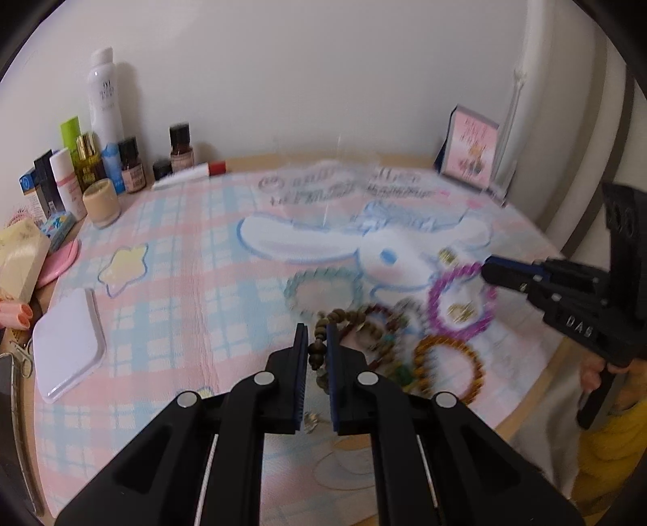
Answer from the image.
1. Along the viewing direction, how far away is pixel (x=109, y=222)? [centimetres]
22.2 cm.
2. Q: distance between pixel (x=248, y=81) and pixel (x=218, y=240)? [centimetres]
28.5 cm.
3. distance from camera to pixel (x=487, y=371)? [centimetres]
15.7 cm.
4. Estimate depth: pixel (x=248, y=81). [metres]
0.301 m.
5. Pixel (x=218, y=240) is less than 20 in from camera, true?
Yes.
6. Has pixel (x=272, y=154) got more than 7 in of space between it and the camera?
Yes.
